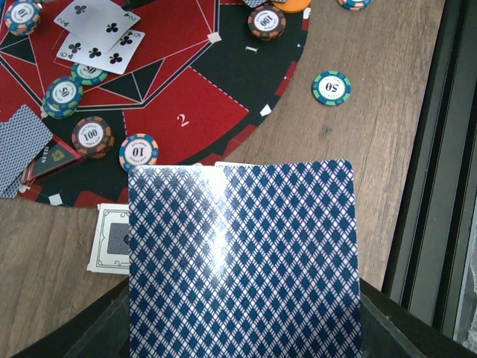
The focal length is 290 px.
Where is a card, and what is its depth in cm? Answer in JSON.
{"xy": [109, 255], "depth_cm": 27.0}
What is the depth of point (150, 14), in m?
0.34
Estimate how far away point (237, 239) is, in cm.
7.4
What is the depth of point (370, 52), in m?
0.32
